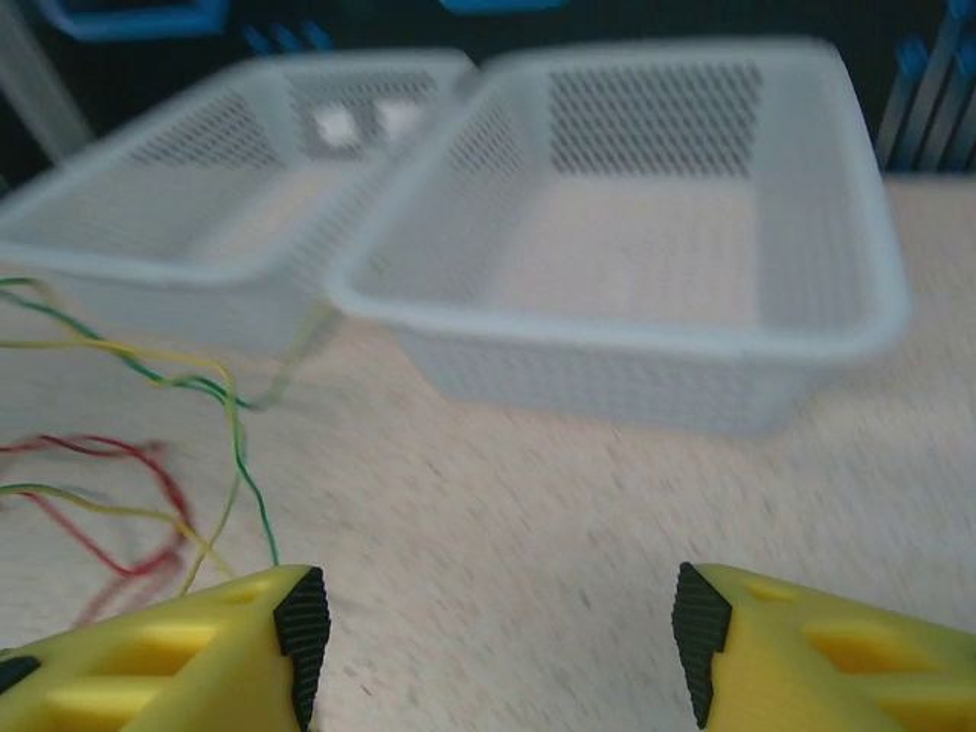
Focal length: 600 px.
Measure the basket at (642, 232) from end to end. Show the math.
Real size ≈ 26.3 cm
Edges: (343, 256), (893, 229)
Size in pixels = √((893 - 343)² + (256 - 229)²) = 551 px
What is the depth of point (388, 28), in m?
0.558
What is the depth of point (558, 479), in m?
0.322
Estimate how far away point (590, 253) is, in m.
0.458
